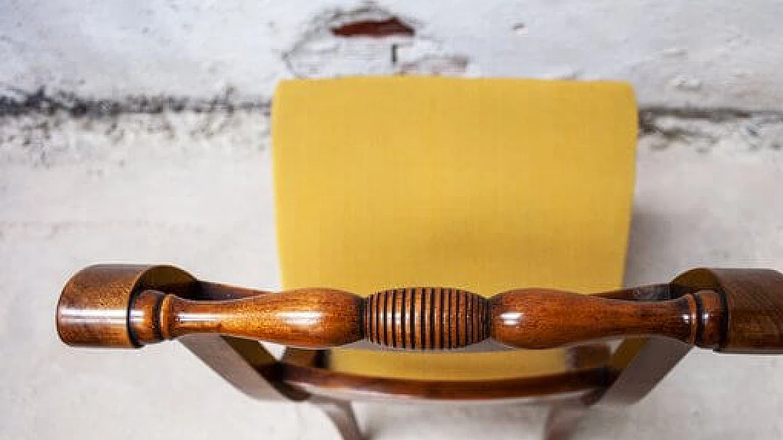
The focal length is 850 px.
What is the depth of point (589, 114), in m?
1.040
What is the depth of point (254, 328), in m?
0.667
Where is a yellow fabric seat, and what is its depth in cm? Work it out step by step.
Location: (453, 196)
Edges: (277, 196), (632, 194)
Apparent size = √((632 - 277)² + (196 - 194)²) = 355 px
Actual size ≈ 44.0 cm
Depth = focal length · actual size / apparent size = 850 · 44.0 / 355 = 105.4 cm
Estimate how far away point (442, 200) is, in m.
1.051
